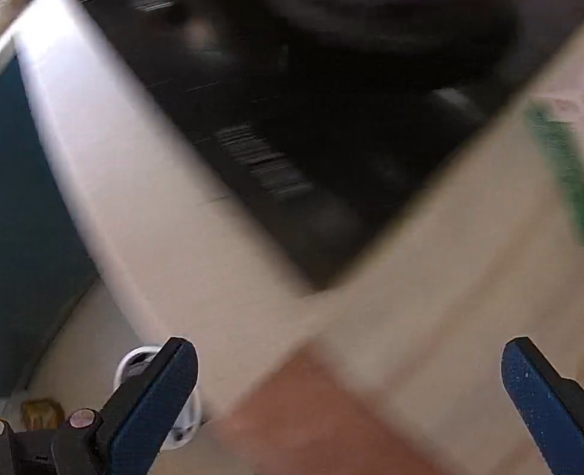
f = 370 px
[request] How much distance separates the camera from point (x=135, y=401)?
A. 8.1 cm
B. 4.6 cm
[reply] A.
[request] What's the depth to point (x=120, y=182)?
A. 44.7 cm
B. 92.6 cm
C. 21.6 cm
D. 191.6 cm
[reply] C.
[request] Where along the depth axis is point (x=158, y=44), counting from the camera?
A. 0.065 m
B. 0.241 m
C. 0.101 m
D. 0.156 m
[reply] B.
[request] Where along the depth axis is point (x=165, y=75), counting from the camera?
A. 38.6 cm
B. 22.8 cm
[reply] B.
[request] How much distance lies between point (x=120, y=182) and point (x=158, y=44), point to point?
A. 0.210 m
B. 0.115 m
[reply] B.
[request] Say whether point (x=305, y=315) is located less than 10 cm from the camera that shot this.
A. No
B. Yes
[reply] A.
